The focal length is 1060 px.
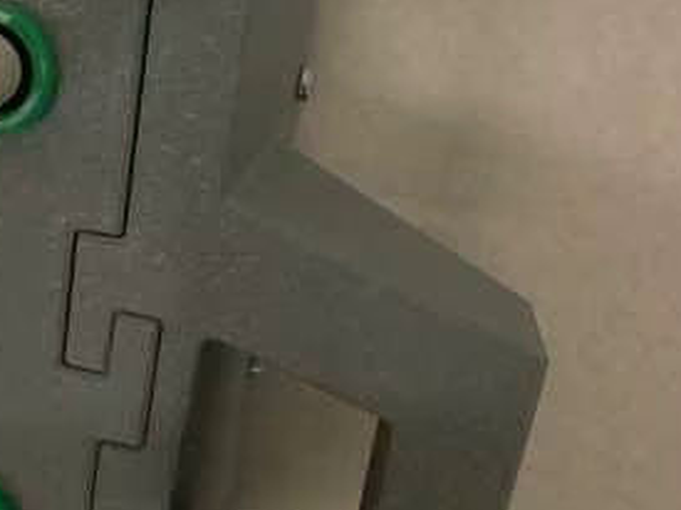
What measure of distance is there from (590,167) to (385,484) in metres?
0.071

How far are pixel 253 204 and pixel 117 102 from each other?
1.8 cm

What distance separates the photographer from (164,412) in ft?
0.382

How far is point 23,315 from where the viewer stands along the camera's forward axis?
115mm

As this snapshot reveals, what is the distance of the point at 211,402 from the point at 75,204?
29 mm

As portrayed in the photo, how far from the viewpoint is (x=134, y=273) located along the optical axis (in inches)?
4.43

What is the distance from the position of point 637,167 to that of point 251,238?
7.8 cm

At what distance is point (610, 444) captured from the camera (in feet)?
0.582

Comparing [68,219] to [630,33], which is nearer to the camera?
[68,219]

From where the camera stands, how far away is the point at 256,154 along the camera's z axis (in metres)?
0.123

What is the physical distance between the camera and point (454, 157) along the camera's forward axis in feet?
0.557

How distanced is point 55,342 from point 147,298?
12 mm

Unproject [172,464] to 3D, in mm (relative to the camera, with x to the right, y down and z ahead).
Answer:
(-19, 24, 118)

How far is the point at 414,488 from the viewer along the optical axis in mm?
116

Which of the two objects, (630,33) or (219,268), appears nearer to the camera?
(219,268)

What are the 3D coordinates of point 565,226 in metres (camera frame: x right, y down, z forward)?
(0.033, -0.004, 0.170)

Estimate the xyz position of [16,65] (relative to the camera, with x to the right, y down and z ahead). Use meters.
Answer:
(-0.033, -0.019, 0.105)

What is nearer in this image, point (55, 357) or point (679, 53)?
point (55, 357)

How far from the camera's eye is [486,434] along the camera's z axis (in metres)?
0.114

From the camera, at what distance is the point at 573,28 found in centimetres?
16.4

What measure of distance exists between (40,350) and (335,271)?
3.4 centimetres
